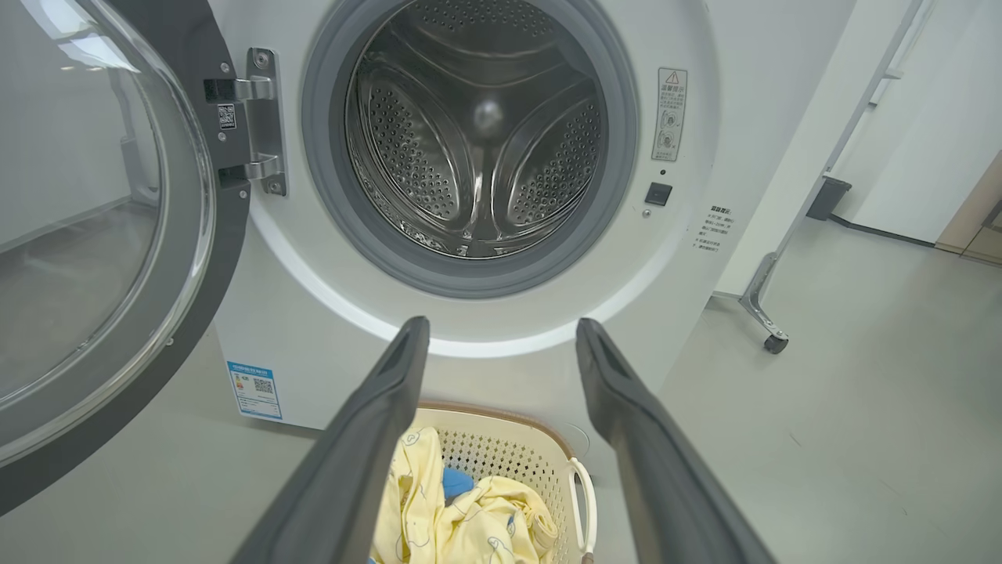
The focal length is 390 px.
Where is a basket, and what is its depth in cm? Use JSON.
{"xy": [499, 443], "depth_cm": 53.5}
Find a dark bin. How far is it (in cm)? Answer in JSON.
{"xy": [840, 189], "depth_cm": 284.0}
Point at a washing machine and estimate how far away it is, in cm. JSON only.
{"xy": [485, 165], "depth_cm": 41.5}
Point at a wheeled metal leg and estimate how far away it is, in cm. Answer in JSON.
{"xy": [777, 339], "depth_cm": 105.5}
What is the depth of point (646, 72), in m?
0.336
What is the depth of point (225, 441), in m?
0.561
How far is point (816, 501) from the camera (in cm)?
65.4
